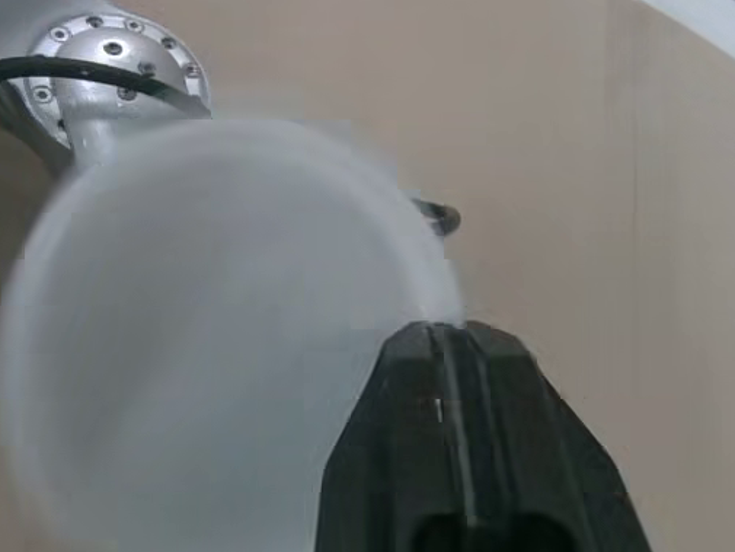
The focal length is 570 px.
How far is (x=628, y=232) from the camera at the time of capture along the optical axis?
380mm

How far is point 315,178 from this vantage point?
105mm

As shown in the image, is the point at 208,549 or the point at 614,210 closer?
the point at 208,549

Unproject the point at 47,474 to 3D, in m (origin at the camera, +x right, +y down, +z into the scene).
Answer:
(-0.055, 0.034, 0.099)

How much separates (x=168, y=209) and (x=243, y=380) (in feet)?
0.115

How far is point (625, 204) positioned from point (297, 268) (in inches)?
13.62

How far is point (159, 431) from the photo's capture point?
0.339 feet

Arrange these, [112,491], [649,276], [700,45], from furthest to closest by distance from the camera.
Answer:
[700,45]
[649,276]
[112,491]

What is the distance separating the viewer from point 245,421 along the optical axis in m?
0.105

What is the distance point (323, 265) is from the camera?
10.8 centimetres

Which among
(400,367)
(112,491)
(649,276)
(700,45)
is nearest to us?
(400,367)

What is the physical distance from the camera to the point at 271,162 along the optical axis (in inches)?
4.15

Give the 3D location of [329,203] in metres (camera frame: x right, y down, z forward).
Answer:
(-0.007, -0.013, 0.106)

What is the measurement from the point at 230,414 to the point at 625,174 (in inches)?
14.97

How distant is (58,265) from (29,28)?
14.1 cm

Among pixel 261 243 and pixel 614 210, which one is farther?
pixel 614 210

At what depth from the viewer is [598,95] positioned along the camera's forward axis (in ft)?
1.420

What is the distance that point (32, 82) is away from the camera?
0.647ft

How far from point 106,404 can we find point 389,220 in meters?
0.061

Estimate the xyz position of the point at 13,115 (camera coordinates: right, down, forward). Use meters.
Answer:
(-0.130, -0.059, 0.214)

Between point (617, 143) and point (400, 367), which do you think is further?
point (617, 143)

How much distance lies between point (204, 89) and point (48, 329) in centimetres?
15.0

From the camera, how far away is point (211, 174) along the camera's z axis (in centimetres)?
10.6
